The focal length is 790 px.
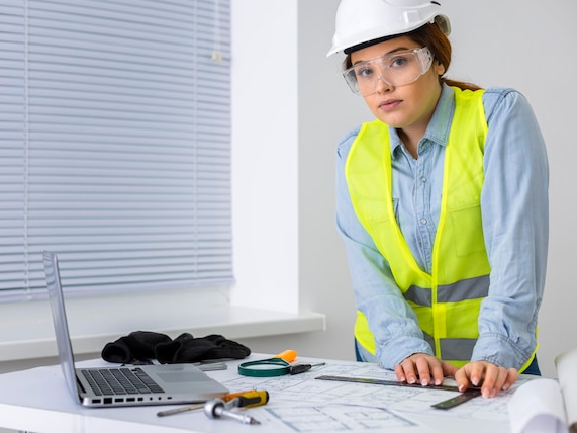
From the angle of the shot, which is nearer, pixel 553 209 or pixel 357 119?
pixel 357 119

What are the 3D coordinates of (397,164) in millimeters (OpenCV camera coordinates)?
(267, -127, 1939)

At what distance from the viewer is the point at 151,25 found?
301 centimetres

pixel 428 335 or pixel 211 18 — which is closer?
pixel 428 335

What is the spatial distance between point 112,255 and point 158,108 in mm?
586

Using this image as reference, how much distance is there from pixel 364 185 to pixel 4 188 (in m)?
1.32

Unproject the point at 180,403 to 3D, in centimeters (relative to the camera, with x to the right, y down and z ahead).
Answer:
(-18, 32, 134)

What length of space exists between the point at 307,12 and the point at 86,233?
1.16m

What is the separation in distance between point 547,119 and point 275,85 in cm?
152

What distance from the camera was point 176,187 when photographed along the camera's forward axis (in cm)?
307

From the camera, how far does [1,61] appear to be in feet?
8.68

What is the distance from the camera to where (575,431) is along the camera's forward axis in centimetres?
113

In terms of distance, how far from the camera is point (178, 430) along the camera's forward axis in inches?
46.0

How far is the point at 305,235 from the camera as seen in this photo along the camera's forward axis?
2.98m

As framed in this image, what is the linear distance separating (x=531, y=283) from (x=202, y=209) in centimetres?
173

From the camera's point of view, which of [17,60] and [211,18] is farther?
[211,18]

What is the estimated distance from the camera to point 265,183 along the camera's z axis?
3.09m

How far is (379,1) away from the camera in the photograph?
5.95ft

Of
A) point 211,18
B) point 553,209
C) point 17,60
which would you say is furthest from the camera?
point 553,209

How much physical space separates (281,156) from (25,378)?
1.59 meters

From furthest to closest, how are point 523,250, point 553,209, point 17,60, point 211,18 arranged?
point 553,209, point 211,18, point 17,60, point 523,250

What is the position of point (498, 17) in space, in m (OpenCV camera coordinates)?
(0.96, -0.91, 3.63)

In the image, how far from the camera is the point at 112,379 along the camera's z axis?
1.54 meters
